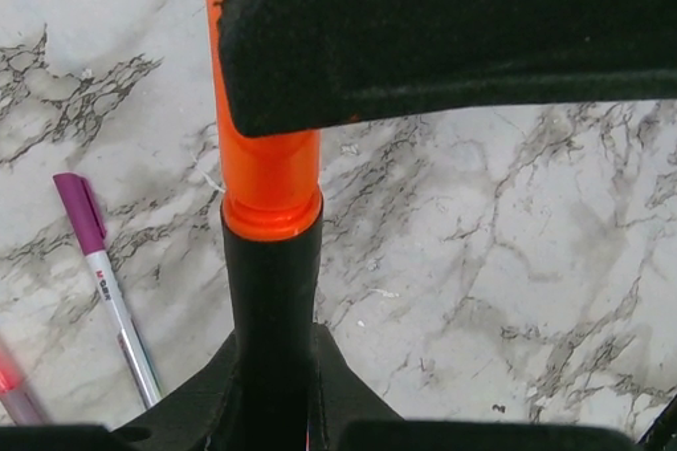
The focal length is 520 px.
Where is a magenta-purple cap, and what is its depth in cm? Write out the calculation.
Location: (74, 190)
Edges: (68, 173), (98, 250)
Apparent size = sqrt((98 - 68)^2 + (250 - 173)^2) = 83 px
Actual size: about 4.0 cm
Depth = focal length * actual size / apparent size = 520 * 4.0 / 83 = 25.1 cm
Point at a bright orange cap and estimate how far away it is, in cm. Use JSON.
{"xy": [272, 202], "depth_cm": 7.6}
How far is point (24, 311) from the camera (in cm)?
25.2
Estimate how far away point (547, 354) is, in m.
0.334
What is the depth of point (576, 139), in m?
0.353
